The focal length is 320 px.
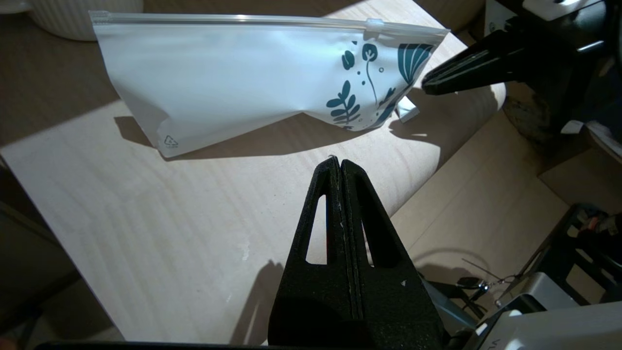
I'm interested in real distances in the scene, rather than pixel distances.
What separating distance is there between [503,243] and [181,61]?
4.343ft

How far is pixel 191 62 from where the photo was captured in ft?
0.62

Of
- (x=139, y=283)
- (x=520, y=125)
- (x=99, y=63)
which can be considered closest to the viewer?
(x=139, y=283)

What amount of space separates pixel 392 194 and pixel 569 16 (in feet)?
0.57

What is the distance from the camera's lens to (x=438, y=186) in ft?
4.04

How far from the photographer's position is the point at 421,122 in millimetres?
324

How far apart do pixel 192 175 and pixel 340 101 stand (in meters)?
0.12

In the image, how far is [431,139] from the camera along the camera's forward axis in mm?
320

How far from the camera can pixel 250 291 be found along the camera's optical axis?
0.694 feet

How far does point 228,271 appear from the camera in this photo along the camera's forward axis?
21.3cm

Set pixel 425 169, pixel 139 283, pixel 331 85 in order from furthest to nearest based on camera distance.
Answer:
pixel 425 169
pixel 331 85
pixel 139 283

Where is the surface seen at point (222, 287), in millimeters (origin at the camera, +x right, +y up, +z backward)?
(-58, -68, -208)

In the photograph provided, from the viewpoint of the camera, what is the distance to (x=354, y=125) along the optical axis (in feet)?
0.88

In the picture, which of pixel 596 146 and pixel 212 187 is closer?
pixel 212 187

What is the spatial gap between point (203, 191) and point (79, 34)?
16.5 centimetres

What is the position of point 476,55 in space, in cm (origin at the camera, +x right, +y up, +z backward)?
(12.8, 9.9, -24.5)

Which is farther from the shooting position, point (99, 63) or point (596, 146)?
point (596, 146)

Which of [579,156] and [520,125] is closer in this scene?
[579,156]

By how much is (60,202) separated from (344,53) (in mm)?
211

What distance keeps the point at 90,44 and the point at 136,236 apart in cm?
17.4

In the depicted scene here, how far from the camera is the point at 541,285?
1.585 ft

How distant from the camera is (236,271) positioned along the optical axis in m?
0.21

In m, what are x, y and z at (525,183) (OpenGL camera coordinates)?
(0.917, -0.003, -1.362)
